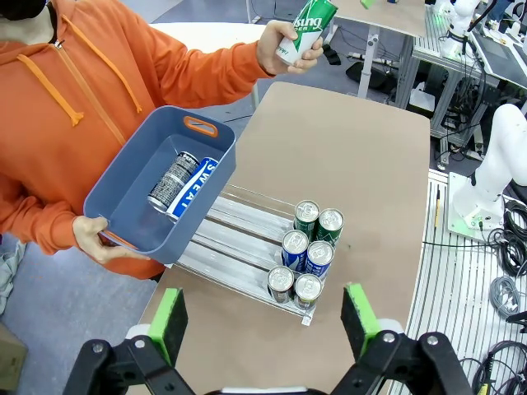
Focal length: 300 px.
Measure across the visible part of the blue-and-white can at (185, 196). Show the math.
Real size ≈ 13.3 cm
Edges: (170, 217), (212, 159)
Apparent size = sqrt((212 - 170)^2 + (217 - 159)^2) = 72 px
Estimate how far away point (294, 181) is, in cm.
81.9
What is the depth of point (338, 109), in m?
0.966
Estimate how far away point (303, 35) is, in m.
0.464
